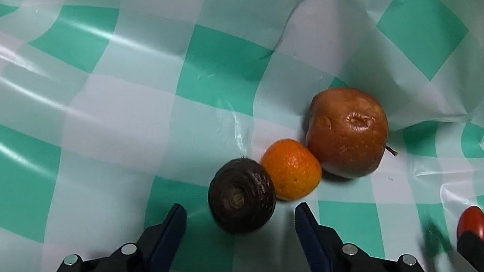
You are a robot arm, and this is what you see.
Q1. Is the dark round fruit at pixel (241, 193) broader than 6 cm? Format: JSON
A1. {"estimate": false}

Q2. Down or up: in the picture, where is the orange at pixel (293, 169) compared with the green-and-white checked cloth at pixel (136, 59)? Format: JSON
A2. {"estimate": "down"}

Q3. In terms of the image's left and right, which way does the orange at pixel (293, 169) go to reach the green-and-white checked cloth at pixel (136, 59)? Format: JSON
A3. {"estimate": "left"}

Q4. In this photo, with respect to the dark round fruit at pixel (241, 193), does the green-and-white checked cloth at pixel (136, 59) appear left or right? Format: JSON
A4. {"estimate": "left"}

